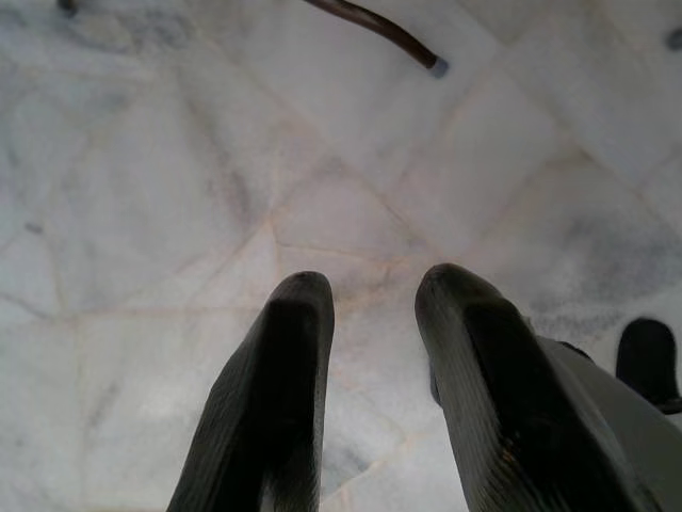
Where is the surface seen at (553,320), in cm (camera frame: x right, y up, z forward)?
(30.1, -9.5, 62.3)

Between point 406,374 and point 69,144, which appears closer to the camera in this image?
point 406,374

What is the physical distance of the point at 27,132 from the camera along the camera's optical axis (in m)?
0.80

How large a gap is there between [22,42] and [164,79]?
1.105 ft

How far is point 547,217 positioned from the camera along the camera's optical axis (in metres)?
0.63

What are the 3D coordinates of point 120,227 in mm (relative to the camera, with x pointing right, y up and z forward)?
(-373, 45, 720)

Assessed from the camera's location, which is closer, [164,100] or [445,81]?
[445,81]

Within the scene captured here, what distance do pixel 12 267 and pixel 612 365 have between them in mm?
967

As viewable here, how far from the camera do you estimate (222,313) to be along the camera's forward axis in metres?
0.69

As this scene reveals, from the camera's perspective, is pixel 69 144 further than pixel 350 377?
Yes

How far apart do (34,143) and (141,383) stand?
485 millimetres

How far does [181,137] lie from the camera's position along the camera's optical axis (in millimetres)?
716

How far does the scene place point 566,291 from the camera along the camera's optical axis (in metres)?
0.62

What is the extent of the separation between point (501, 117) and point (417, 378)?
405 millimetres

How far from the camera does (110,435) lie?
700mm

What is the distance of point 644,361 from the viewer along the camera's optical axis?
60.8 centimetres

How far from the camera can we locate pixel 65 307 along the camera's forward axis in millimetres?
719

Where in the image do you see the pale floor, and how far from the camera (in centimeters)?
(160,192), 71.5 centimeters
